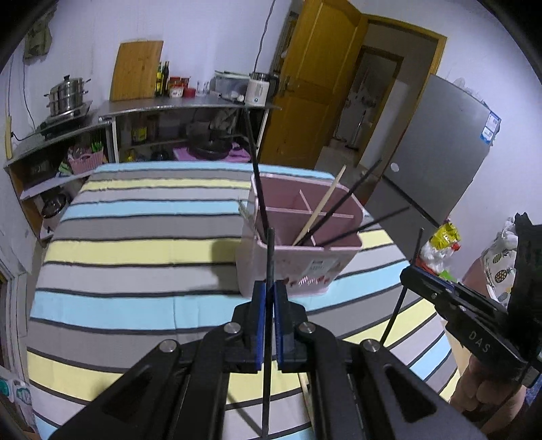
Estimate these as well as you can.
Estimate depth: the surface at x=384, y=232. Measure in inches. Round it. Around 19 in.
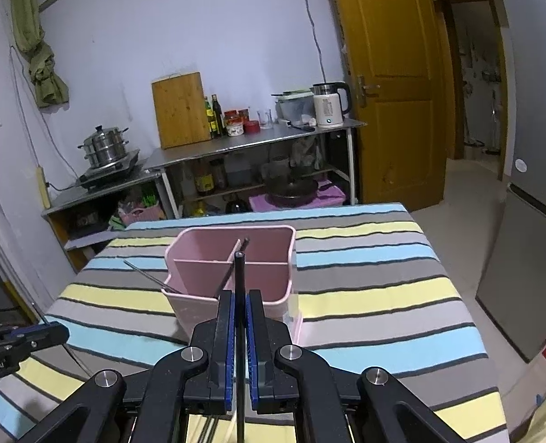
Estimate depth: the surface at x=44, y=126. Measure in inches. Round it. Around 48 in.
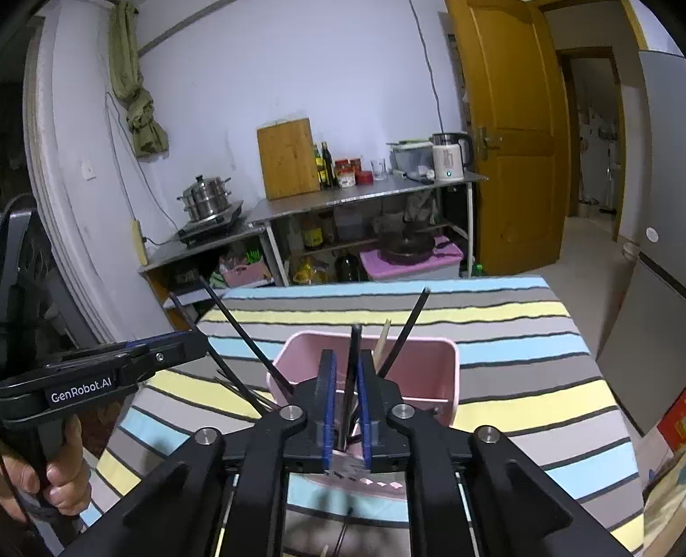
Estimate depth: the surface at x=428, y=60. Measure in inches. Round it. Around 50 in.
